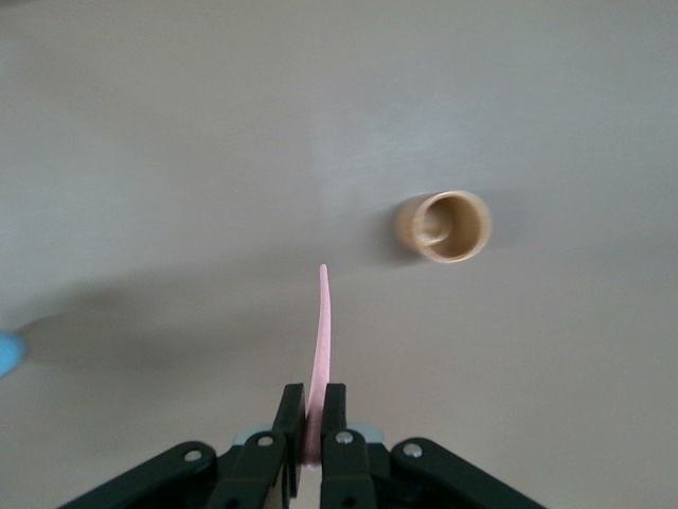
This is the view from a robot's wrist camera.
Input: what is distance of the spot at (349, 211) to the camera
Report lengths in cm. Reply in plain English.
Output: That's 56.4 cm.
Input: What's the distance to the spot at (197, 454) from the camera position, in cm? Reply in plain English.
Output: Close to 10.8 cm.
Input: What's the camera's distance to the spot at (229, 108), in cm? Reply in plain English.
Output: 53.9 cm from the camera.
Input: is the spot at (504, 187) further away than 40 cm from cam
Yes or no?
Output: yes
Input: how far is it the spot at (349, 211) to the spot at (458, 435)
Report lengths in cm. Reply in plain English.
Output: Best guess: 37.6 cm.
Input: Estimate how far from the lens the spot at (271, 406) is. Report lengths in cm. Reply in plain English.
Output: About 60.1 cm from the camera.
Input: Tell me the distance from the viewpoint to the spot at (458, 435). Report lengths in cm. Reply in plain English.
Output: Depth: 61.8 cm.
